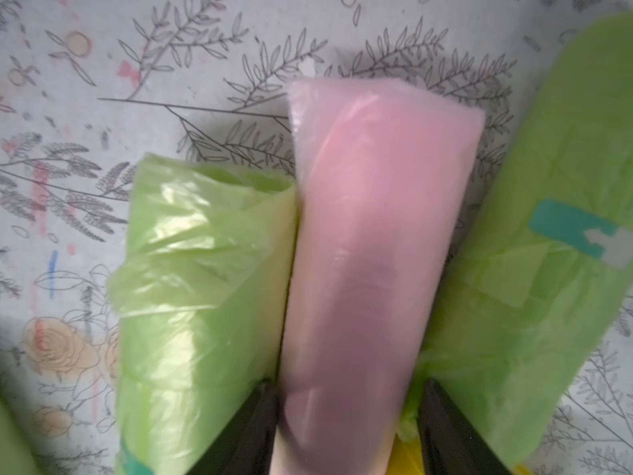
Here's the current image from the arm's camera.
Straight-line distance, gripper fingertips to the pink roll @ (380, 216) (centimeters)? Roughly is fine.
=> 6
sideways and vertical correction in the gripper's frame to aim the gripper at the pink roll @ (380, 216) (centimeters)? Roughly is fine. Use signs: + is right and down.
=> 1, -6
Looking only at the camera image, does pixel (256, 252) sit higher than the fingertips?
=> yes
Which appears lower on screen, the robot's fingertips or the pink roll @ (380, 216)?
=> the robot's fingertips
